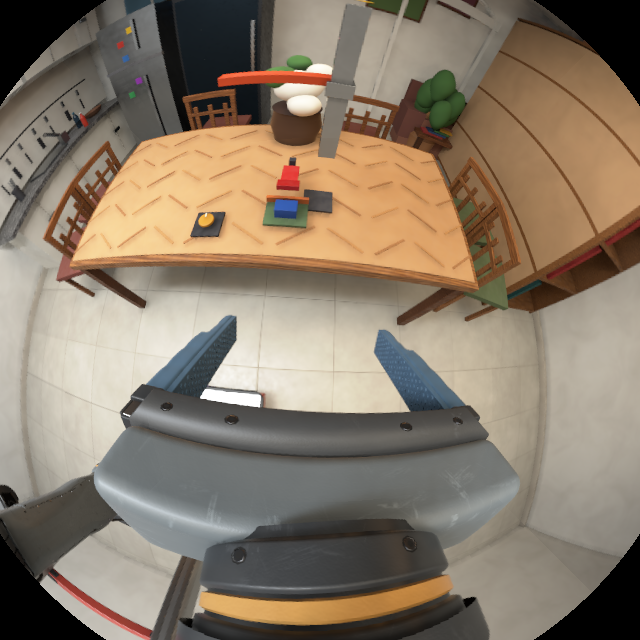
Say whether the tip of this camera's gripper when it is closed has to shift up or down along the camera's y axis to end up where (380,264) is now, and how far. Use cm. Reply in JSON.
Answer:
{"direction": "up", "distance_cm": 23.8}

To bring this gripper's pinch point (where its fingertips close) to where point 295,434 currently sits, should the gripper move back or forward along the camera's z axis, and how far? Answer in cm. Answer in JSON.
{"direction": "back", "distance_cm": 14.4}

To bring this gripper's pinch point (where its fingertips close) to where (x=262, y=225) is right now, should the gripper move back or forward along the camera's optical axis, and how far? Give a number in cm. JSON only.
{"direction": "forward", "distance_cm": 67.3}

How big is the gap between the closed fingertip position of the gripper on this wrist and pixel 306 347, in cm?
135.2

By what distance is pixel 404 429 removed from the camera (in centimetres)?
7.0

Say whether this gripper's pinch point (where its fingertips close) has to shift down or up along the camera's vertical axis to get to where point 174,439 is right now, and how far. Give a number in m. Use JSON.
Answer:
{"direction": "down", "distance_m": 0.020}

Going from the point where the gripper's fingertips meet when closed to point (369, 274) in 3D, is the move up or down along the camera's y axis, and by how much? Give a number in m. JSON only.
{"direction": "up", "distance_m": 0.198}

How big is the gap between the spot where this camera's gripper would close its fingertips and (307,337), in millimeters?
1363

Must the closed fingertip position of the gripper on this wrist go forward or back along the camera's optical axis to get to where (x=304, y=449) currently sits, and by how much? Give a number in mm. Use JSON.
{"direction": "back", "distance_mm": 149}

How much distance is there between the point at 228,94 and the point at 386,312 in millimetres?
2107

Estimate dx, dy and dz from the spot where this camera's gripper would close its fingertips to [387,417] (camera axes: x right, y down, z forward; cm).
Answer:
(3.5, 2.1, -13.2)

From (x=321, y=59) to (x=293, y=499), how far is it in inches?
133.90

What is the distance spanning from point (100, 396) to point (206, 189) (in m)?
1.784

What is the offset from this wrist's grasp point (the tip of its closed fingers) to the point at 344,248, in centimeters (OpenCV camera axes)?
(10.9, -30.0, 68.9)

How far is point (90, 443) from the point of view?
106.8cm

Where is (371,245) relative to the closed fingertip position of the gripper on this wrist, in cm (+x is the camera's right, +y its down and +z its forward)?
(22.6, -32.4, 71.1)

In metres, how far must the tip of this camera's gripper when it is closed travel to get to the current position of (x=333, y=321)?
1.414

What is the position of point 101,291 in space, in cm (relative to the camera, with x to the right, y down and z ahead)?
(-196.9, -25.7, 142.2)

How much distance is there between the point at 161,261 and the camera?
2.616 feet

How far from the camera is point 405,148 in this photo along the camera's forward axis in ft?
3.922
